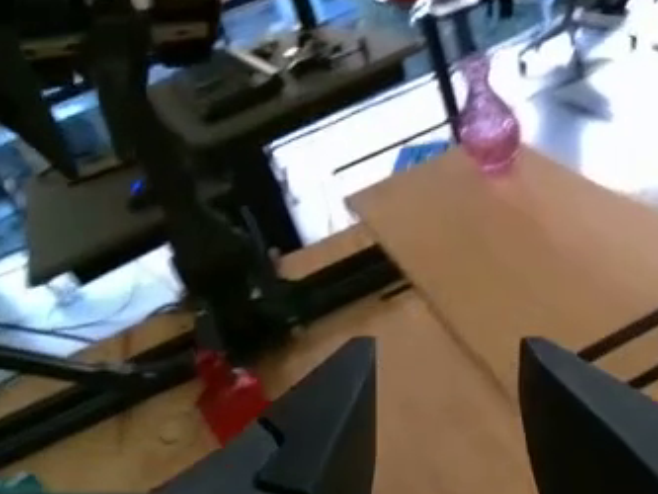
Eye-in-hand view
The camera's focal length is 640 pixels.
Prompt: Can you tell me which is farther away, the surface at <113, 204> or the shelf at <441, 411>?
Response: surface at <113, 204>

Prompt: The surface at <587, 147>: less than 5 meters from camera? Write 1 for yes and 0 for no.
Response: 1

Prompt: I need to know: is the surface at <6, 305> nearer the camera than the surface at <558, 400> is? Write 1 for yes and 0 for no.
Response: 0

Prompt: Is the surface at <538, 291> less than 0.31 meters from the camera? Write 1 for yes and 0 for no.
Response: 0

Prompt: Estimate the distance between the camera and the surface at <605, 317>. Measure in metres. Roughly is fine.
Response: 0.42

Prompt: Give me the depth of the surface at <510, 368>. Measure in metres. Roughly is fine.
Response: 0.41

